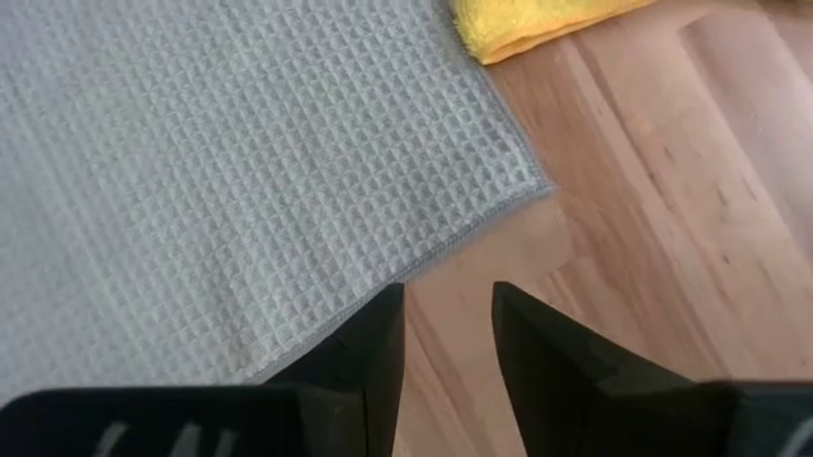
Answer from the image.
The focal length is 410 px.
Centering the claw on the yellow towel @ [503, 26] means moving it 2.9 centimeters right and 7.6 centimeters up.
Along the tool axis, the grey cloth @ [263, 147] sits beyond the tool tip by 9.9 centimeters.
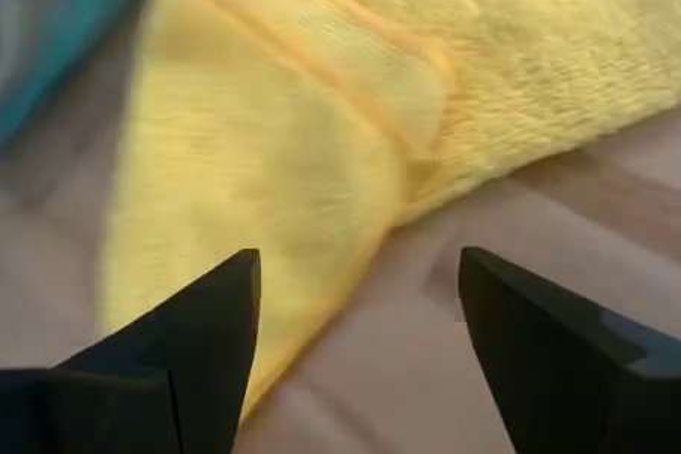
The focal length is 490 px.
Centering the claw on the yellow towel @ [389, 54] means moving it 1.2 centimeters right and 4.1 centimeters up.
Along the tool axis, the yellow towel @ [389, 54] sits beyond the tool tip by 6.3 centimeters.
